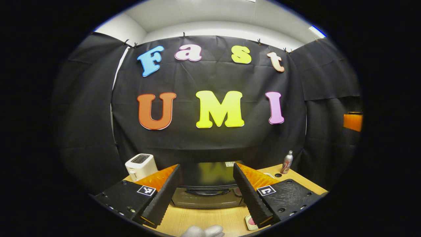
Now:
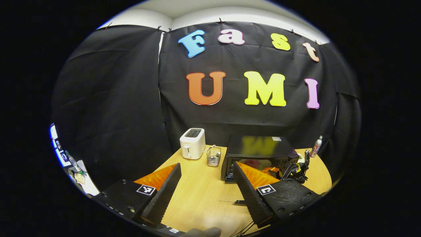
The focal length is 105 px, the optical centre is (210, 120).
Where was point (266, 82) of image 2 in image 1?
[220, 102]
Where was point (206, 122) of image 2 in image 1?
[156, 147]
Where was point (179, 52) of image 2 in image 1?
[135, 70]
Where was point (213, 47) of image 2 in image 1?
[167, 65]
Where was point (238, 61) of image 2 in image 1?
[191, 79]
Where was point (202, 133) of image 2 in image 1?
[150, 159]
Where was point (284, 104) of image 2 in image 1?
[241, 123]
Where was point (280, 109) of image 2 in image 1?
[237, 129]
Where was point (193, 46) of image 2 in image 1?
[149, 64]
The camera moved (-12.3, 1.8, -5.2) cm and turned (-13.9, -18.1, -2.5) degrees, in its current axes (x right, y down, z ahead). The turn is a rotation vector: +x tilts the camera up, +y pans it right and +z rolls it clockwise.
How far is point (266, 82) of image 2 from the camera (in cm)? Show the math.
Same point in image 1: (220, 102)
Lens distortion: too large to triangulate
Depth by eye ≈ 63.3 cm
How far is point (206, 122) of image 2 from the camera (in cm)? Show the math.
Same point in image 1: (156, 147)
Lens distortion: too large to triangulate
Depth by eye ≈ 79.3 cm
